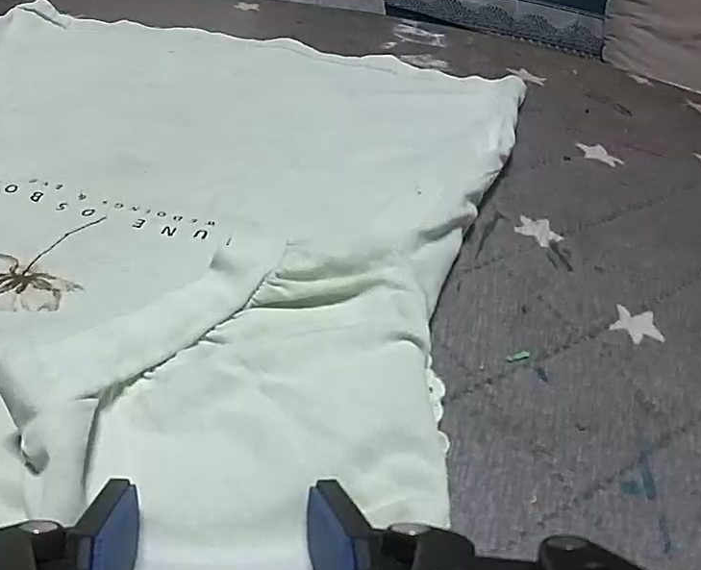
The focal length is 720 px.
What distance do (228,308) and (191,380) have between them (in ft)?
0.147

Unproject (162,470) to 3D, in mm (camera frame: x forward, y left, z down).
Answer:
(154, 42, 42)

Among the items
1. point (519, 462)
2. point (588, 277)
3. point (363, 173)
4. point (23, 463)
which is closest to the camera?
point (23, 463)

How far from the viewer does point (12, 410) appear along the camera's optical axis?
0.528 ft

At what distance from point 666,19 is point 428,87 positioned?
1.474 meters

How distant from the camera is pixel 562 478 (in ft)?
0.663

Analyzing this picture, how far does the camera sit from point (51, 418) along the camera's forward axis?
0.151m

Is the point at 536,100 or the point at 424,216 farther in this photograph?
the point at 536,100

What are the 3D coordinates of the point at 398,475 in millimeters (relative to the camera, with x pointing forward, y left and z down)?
(159, -12, 43)

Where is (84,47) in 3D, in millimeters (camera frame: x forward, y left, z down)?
(438, 174, -163)

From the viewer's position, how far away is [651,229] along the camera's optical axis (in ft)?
1.112

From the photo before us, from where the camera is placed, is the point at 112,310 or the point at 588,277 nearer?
the point at 112,310

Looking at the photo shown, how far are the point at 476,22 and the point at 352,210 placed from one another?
1.651m

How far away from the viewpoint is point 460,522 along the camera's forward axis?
184 millimetres

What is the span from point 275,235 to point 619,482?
6.29 inches

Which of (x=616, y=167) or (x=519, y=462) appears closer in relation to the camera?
(x=519, y=462)

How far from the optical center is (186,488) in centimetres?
15.0

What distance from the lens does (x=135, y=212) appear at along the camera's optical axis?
285 mm

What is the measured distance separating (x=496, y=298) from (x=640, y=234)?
0.113 meters

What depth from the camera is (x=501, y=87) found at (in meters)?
0.438

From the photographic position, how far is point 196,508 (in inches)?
5.76

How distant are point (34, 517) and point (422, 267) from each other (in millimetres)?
166

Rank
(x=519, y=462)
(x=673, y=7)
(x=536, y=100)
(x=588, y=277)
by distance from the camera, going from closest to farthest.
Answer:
1. (x=519, y=462)
2. (x=588, y=277)
3. (x=536, y=100)
4. (x=673, y=7)
